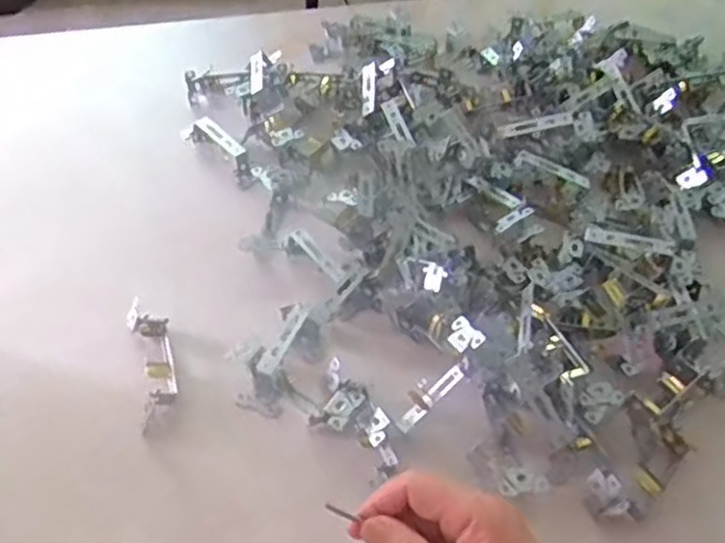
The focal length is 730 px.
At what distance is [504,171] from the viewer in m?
0.671

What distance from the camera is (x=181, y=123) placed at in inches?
30.31

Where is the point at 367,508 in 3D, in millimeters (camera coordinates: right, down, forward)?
(3, 140, 433)

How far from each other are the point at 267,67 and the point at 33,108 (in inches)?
9.85

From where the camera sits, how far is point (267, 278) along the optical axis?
2.021ft

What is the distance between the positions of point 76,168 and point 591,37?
571 millimetres

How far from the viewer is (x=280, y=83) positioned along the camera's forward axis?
77.5 cm

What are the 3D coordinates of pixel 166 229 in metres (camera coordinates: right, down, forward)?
(-0.177, -0.038, 0.661)

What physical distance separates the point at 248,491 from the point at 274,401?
0.069 meters

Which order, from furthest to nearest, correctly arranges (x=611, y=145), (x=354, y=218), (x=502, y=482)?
(x=611, y=145) > (x=354, y=218) > (x=502, y=482)

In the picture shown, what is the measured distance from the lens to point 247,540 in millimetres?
477

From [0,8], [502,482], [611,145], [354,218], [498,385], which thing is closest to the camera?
[502,482]

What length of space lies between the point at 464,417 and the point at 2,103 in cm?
58.6

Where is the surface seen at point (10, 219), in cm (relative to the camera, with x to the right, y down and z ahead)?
(-32.3, -4.8, 67.4)

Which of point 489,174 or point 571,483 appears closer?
point 571,483

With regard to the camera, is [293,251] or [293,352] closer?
[293,352]

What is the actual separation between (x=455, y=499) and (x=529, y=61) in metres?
0.522

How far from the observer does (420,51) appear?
840mm

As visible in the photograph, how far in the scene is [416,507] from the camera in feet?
1.392

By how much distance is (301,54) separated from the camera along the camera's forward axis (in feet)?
2.764

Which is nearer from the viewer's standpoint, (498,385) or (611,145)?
(498,385)

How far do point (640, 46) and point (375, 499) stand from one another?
2.070 ft

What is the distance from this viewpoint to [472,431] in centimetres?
54.0
